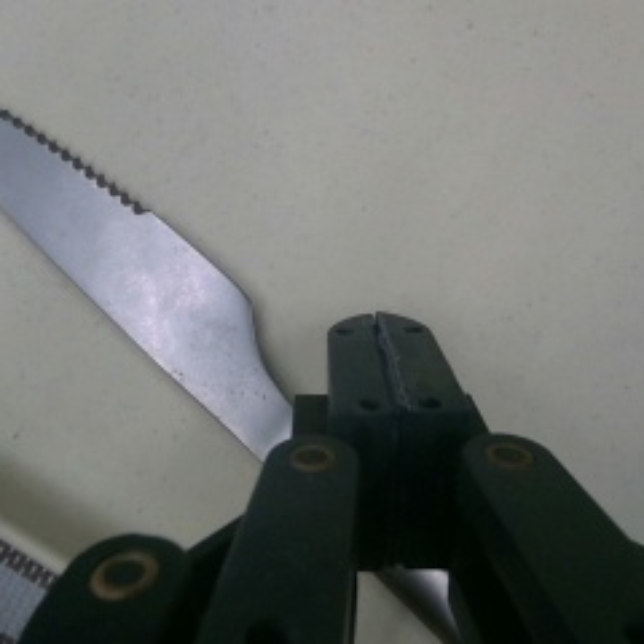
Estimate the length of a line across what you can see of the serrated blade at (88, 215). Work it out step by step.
Real span ≈ 1.9 cm
Edge pixels: (50, 256), (114, 188)
Apparent span = sqrt((114 - 50)^2 + (256 - 188)^2) = 93 px
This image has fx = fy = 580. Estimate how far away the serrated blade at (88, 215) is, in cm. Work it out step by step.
Depth = focal length * real span / apparent span = 580 * 1.9 / 93 = 11.8 cm
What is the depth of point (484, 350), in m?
0.115
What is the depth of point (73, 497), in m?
0.109
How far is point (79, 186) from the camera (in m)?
0.119
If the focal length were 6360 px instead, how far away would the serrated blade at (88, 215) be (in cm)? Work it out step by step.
Depth = focal length * real span / apparent span = 6360 * 1.9 / 93 = 129.9 cm
